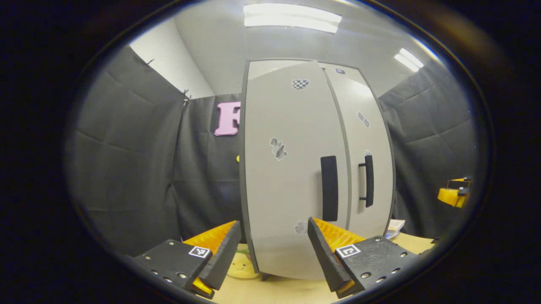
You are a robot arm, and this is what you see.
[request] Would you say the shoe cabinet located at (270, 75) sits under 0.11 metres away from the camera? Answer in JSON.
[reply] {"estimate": false}
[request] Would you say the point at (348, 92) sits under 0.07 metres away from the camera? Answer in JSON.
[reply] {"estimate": false}
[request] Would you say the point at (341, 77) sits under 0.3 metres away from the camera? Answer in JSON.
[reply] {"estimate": true}
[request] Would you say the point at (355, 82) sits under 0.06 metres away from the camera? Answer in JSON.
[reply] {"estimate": false}
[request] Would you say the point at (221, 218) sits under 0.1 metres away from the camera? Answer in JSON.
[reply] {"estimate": false}
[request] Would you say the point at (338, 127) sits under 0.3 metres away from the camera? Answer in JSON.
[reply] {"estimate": true}
